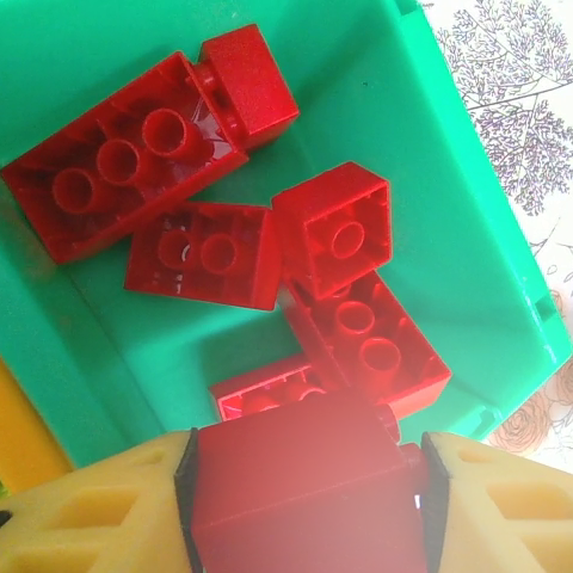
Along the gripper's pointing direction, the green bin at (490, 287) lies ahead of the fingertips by 5.3 cm.
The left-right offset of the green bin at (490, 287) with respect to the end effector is 5.3 cm right.
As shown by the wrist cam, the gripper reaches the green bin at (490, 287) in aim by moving up.
